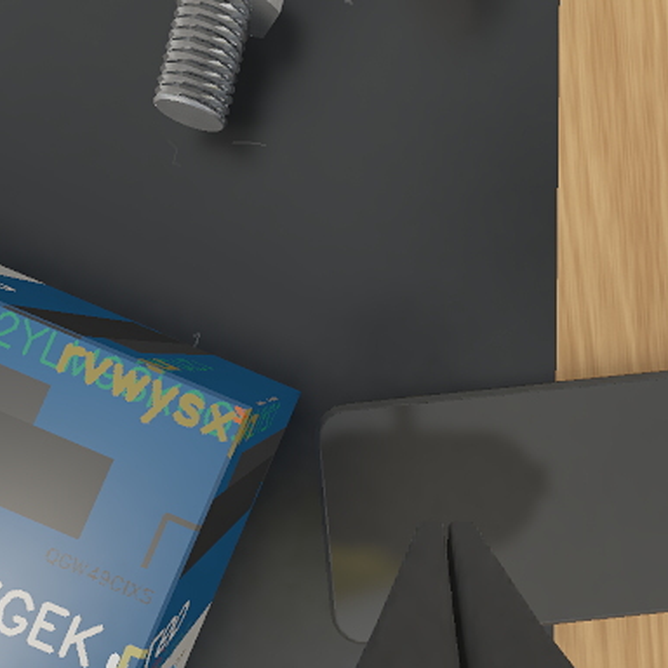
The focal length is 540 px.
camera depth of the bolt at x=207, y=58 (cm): 14.5
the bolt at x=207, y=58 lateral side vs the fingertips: left
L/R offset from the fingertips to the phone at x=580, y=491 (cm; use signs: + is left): -4.3
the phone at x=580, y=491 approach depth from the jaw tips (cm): 4.5
